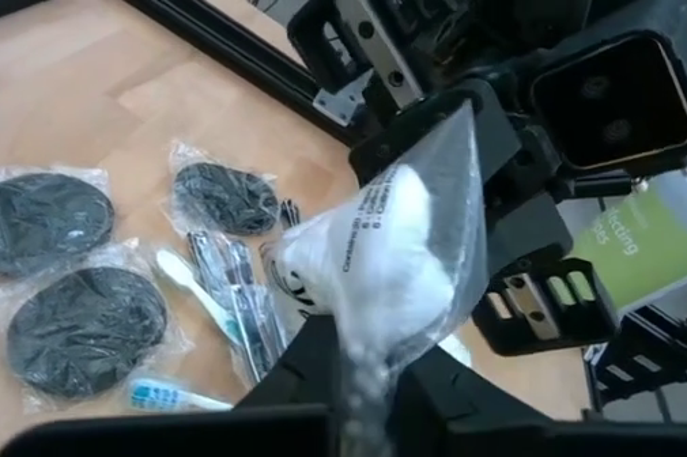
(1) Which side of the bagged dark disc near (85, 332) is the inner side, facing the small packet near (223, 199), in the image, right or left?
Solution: Right
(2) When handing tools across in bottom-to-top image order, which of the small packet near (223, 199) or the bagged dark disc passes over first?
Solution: The bagged dark disc
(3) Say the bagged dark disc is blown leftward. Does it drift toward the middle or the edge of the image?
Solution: The edge
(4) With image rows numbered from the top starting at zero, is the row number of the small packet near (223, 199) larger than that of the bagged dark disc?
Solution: No
